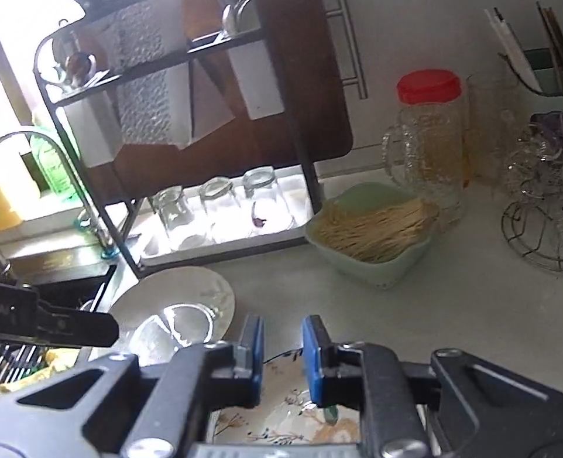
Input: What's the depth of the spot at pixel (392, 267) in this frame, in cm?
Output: Around 44.9 cm
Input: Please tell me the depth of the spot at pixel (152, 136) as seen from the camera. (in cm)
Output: Around 51.3 cm
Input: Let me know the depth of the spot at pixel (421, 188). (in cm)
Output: Around 53.6 cm
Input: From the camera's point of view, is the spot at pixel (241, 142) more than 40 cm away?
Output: Yep
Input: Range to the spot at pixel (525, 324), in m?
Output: Around 0.394 m
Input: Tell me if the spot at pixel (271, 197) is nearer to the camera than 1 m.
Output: Yep
